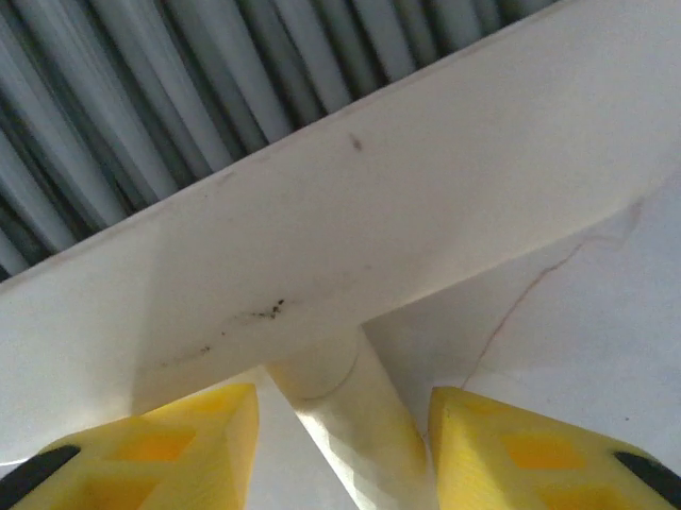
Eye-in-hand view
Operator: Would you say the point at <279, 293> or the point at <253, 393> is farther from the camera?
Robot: point at <253, 393>
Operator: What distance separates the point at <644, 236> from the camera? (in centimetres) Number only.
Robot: 9
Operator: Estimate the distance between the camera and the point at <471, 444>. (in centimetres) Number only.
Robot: 7
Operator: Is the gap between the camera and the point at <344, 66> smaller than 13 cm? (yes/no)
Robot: yes
